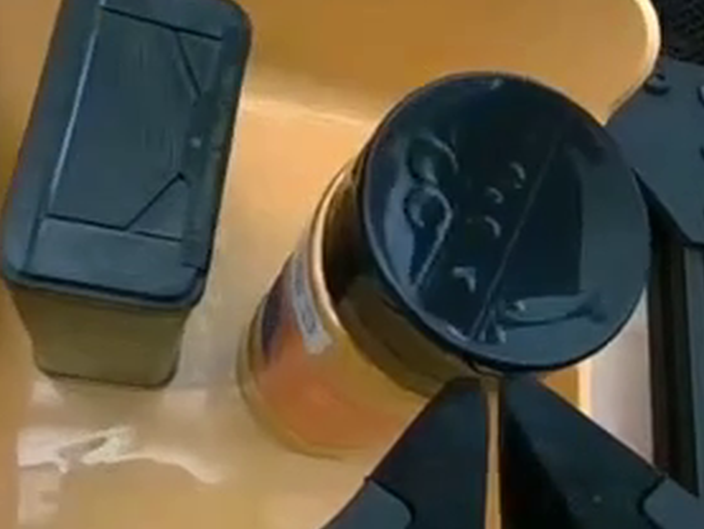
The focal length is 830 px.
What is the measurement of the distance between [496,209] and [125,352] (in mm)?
81

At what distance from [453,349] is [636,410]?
15.2 centimetres

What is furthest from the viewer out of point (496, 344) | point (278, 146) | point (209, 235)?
point (278, 146)

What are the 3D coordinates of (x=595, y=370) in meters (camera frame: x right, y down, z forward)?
(0.071, 0.030, 0.233)

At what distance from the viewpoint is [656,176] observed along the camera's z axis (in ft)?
0.756

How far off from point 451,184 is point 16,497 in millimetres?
129

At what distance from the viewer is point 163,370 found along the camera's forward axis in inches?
7.02

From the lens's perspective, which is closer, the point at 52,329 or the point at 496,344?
the point at 496,344

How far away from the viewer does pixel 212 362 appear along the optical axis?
202 mm

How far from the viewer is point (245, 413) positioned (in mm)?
200

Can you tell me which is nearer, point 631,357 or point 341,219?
point 341,219

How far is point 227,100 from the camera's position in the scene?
13.7 cm

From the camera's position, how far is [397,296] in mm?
102

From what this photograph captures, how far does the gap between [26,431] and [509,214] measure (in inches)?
5.09

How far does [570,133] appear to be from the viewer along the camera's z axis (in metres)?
0.114

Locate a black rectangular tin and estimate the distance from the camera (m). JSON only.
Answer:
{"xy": [120, 158], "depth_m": 0.129}

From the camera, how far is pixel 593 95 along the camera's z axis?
187 millimetres

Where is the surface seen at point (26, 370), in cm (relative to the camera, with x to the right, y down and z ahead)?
(-7.3, 2.4, 19.1)

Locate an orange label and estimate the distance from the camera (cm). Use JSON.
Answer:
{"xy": [316, 354], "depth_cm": 13.6}
